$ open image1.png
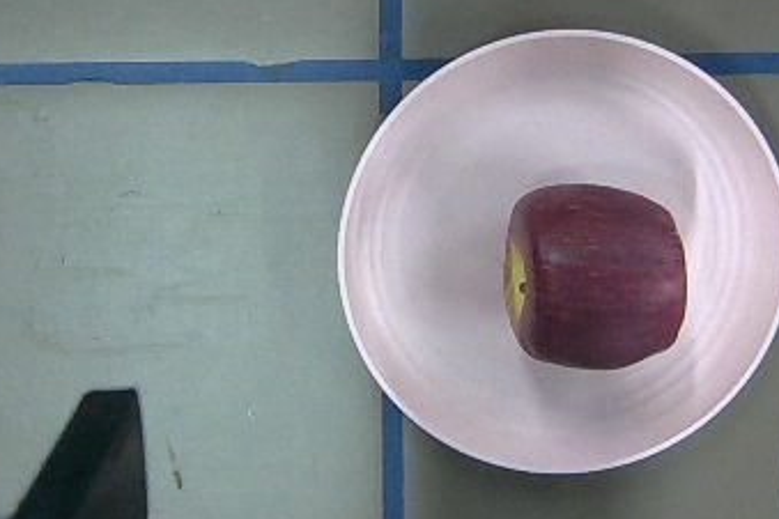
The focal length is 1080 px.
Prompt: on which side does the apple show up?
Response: right

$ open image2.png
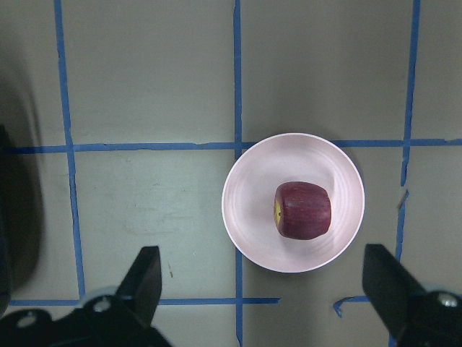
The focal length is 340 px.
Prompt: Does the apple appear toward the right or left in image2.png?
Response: right

